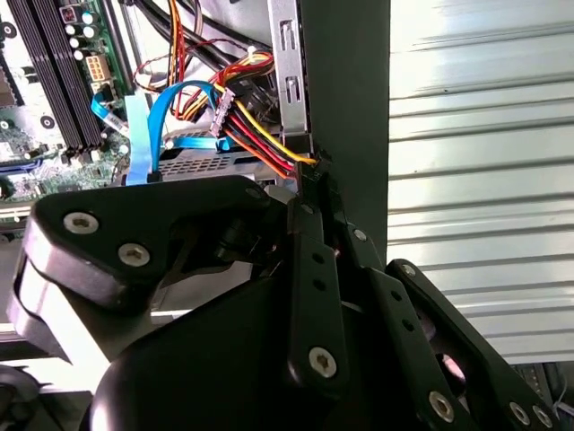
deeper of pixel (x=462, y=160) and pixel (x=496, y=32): pixel (x=462, y=160)
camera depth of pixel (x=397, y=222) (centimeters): 38.5
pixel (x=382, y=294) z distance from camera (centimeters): 9.4
